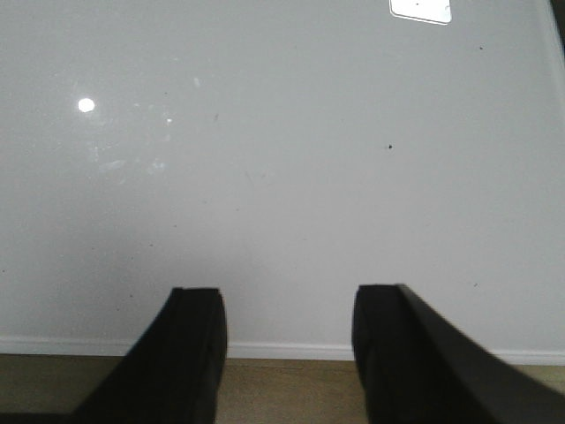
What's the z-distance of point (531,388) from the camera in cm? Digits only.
7.1
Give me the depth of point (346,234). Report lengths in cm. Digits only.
33.9
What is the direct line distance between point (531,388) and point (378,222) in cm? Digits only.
28.0
